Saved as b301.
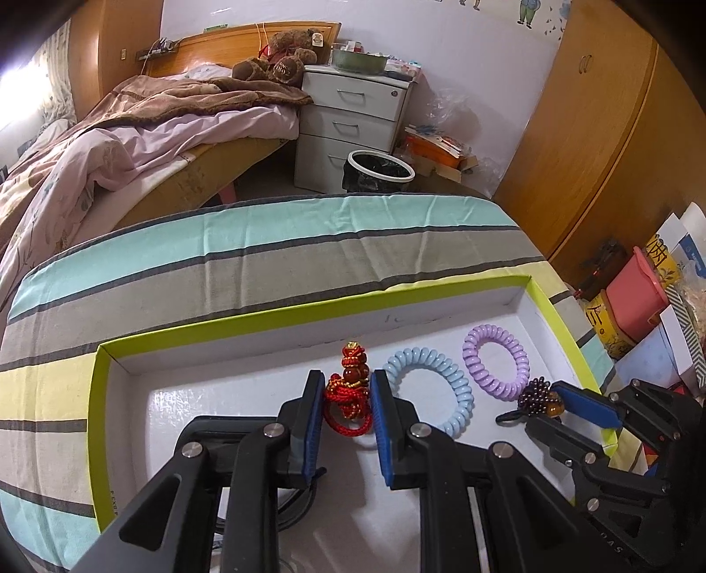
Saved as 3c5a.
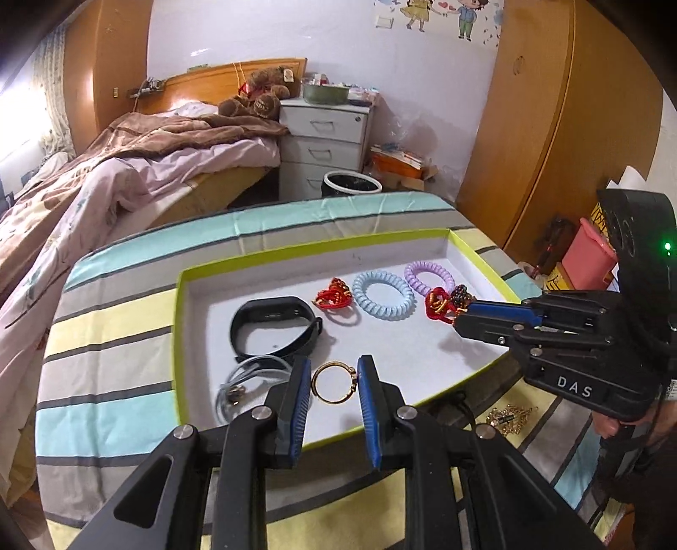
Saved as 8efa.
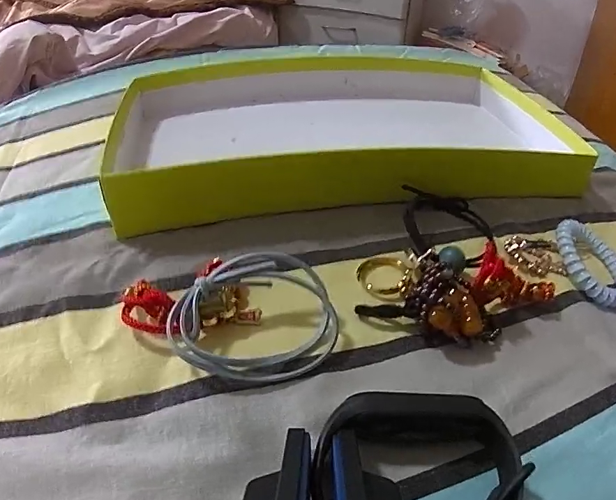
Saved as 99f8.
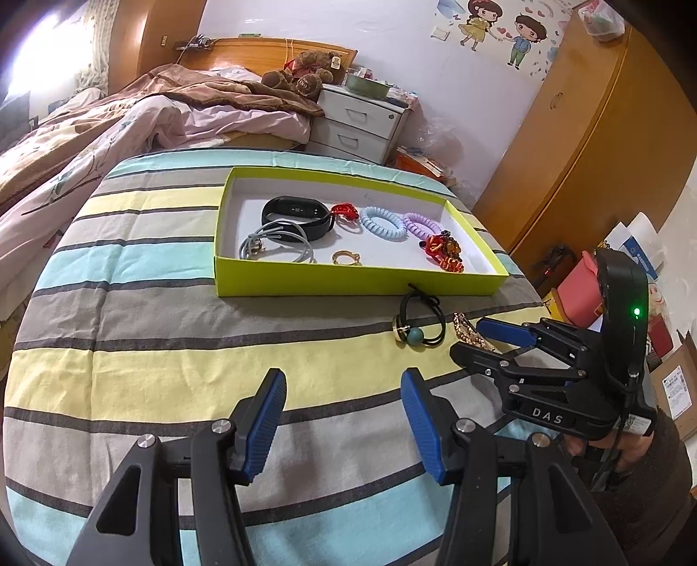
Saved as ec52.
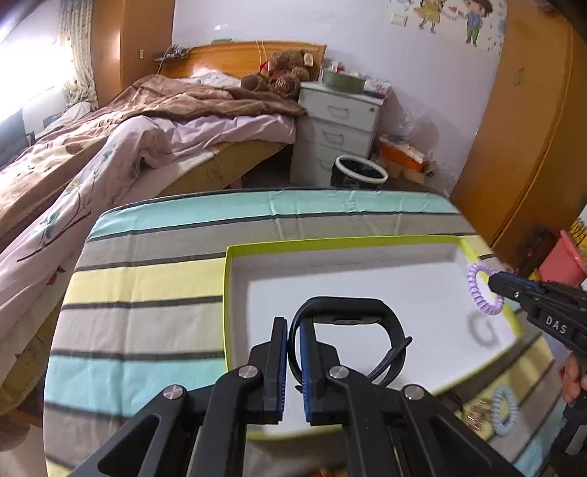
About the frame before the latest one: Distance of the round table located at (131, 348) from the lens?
About 4.9 in.
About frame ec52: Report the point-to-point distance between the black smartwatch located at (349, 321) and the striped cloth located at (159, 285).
About 6.8 in.
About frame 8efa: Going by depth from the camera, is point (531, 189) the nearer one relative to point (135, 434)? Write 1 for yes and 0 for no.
0
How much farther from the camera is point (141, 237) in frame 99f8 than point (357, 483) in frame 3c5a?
2.1 in.
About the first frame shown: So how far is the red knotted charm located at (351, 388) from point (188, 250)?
About 5.9 in.
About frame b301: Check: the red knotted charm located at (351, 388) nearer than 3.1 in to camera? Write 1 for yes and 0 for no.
0
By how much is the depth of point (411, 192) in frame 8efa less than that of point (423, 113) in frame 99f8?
40.2 in.
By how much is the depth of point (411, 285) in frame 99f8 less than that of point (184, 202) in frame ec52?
3.1 in.
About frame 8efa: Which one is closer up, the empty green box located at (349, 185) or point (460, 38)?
The empty green box located at (349, 185).
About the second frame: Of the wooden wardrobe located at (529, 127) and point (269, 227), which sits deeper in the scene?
The wooden wardrobe located at (529, 127).
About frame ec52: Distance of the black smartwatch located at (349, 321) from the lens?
About 4.9 in.
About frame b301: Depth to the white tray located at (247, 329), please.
About 4.7 in.
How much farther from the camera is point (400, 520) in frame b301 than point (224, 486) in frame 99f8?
1.8 in.
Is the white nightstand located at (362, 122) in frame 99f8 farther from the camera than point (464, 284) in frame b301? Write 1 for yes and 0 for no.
1
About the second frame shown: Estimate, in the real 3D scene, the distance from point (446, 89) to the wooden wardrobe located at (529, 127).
About 27.8 in.
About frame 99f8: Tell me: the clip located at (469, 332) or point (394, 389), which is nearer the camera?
Point (394, 389).
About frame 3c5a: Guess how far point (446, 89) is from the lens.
About 40.2 in.
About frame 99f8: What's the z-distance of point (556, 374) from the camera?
About 5.2 in.
